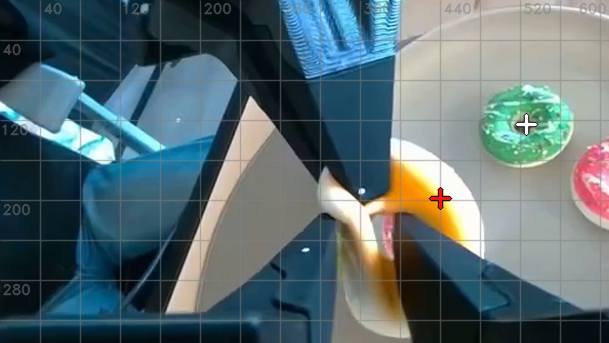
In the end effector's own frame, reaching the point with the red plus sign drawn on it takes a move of 1.9 cm to the right, 0.9 cm up and 0.2 cm forward.
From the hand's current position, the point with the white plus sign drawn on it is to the right.
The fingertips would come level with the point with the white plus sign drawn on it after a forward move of 13.0 cm.
